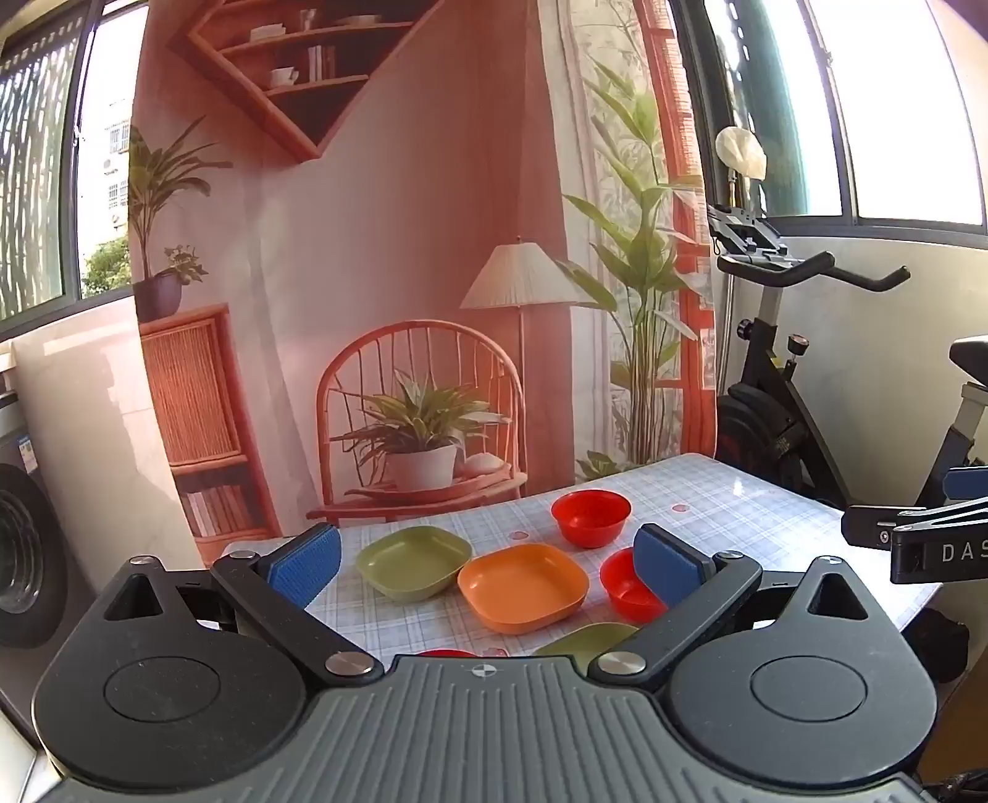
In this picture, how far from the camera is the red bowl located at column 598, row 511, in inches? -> 27.8 in from the camera.
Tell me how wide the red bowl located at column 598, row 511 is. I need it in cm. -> That'd be about 11.0 cm.
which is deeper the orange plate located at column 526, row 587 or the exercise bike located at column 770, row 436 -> The exercise bike is farther.
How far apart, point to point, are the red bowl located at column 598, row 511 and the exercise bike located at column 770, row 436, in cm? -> They're about 63.5 cm apart.
